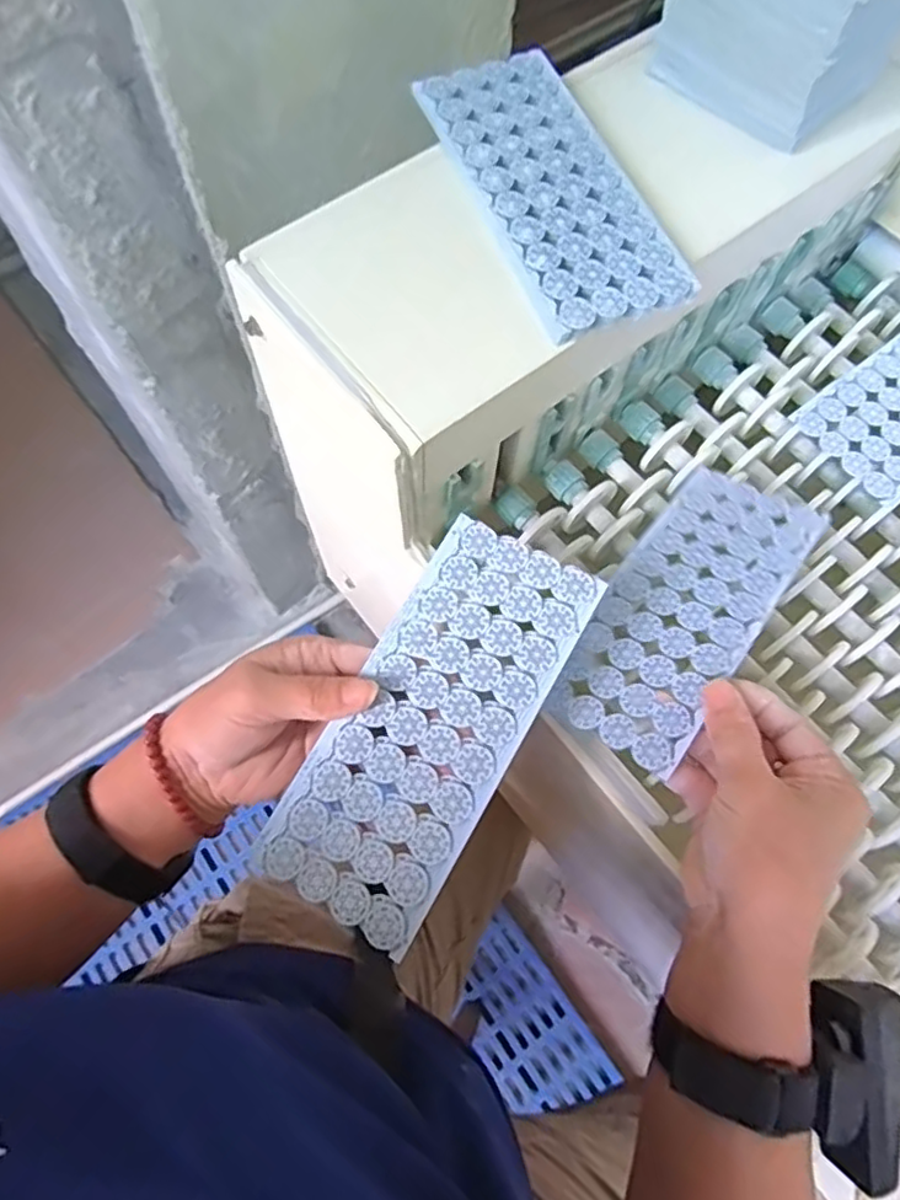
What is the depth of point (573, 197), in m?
0.389
